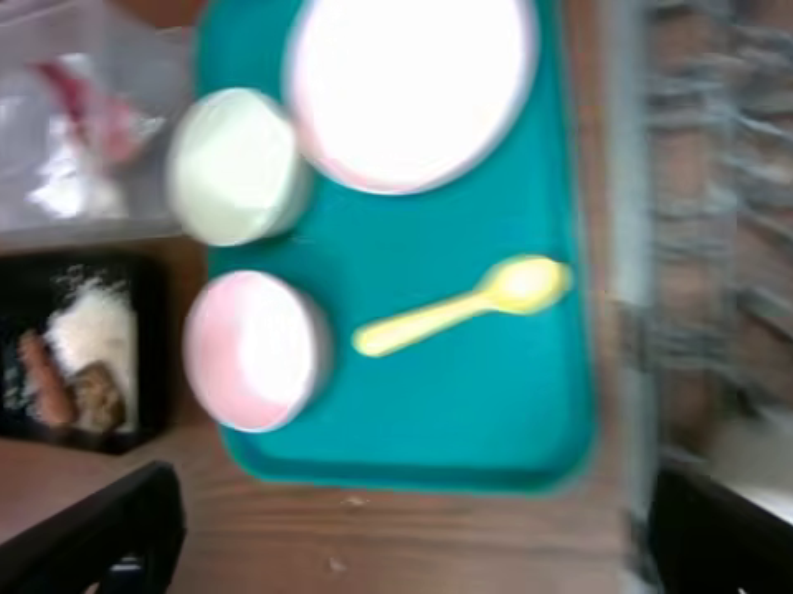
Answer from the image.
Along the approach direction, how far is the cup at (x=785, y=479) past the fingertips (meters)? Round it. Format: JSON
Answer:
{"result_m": 0.10}
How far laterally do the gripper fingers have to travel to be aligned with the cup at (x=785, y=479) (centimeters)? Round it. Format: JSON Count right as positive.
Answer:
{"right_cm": 15}
